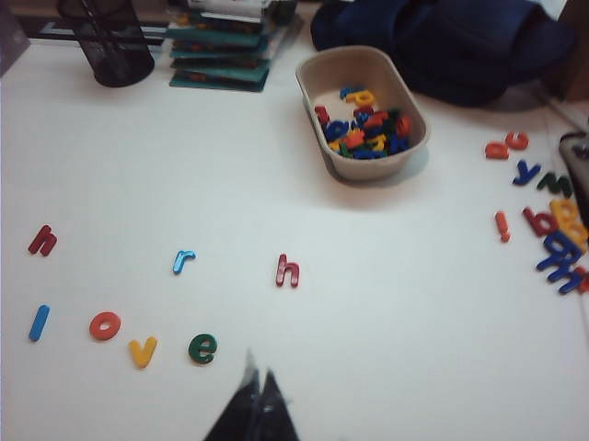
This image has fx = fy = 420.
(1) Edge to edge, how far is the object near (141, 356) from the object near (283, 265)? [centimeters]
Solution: 11.2
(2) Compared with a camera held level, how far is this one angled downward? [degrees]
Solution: 54
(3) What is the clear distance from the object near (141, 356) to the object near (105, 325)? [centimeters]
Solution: 1.7
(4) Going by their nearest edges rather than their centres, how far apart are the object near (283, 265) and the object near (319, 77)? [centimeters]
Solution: 9.9
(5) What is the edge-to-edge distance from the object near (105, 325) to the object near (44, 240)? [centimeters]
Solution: 9.7
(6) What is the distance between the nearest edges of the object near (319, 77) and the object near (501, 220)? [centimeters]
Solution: 9.5
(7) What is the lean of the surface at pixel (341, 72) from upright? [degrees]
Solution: 17
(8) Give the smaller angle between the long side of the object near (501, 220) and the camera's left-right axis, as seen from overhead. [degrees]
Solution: 87
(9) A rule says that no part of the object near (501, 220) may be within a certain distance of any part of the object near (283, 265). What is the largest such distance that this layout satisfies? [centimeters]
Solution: 19.5
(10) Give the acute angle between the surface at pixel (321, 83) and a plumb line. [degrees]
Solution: 13
